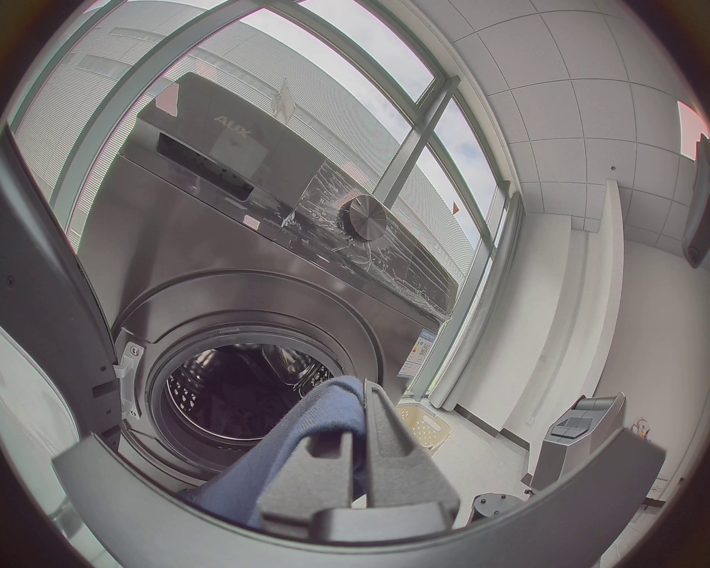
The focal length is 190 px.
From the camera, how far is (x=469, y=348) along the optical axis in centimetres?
184.7

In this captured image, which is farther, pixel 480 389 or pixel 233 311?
pixel 480 389

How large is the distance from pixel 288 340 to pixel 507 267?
260.1 cm

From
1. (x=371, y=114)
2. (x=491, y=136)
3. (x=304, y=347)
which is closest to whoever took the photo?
(x=304, y=347)

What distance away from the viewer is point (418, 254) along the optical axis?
30.9 centimetres

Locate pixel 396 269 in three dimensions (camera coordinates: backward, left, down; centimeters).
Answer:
(-28.2, -6.3, -2.1)

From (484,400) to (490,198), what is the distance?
7.877 feet

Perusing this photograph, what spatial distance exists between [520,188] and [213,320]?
10.048 ft

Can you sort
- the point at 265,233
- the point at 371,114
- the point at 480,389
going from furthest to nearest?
the point at 480,389
the point at 371,114
the point at 265,233

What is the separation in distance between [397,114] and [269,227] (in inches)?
58.56

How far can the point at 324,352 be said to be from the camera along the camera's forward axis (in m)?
0.261

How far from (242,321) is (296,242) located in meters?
0.112

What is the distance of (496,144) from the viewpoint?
1.506m

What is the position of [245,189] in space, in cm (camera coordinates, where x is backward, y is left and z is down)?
(-16.7, 11.1, -9.5)

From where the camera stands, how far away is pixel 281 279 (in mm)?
211

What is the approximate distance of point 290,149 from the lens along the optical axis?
17.9cm

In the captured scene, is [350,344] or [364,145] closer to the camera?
[350,344]

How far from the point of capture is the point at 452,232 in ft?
5.388

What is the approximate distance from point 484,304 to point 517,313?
0.441 metres

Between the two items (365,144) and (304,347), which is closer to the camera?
(304,347)

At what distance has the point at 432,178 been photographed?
1348 mm

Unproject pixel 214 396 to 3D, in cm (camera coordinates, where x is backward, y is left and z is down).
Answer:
(-33.1, 31.6, 25.5)

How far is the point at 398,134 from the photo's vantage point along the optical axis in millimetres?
1129
